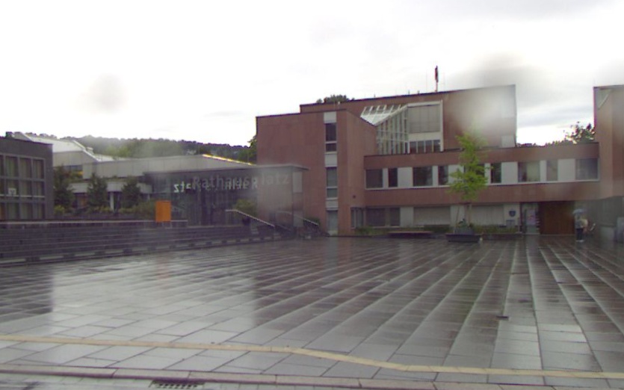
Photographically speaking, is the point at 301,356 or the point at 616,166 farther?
the point at 616,166

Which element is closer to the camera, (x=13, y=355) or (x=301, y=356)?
(x=13, y=355)

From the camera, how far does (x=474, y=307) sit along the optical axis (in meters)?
13.7

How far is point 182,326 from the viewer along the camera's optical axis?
1042 cm

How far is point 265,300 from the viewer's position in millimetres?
13522

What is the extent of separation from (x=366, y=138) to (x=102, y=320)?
182 ft

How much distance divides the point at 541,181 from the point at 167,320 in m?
54.2

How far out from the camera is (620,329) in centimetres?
1154

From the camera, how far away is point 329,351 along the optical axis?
9.10m

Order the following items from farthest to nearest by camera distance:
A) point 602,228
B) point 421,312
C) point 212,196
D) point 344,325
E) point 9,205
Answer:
point 602,228
point 212,196
point 9,205
point 421,312
point 344,325

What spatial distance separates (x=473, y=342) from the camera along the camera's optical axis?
10.1 metres

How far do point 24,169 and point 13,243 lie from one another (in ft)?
36.5

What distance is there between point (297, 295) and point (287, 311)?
2.30 metres

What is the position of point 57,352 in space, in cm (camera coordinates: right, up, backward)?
(-300, -179, -838)

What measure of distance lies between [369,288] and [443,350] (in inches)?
289

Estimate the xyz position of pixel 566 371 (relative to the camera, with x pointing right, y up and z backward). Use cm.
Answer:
(271, -186, -851)

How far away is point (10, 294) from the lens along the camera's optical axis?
13182 millimetres

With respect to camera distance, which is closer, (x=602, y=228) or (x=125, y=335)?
(x=125, y=335)

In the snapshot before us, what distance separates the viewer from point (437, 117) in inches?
2914

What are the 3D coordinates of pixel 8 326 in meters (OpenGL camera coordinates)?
(-4.19, -1.76, -9.72)

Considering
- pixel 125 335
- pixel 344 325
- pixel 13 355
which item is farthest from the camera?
pixel 344 325

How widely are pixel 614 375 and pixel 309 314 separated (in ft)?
16.1

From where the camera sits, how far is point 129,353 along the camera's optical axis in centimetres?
843
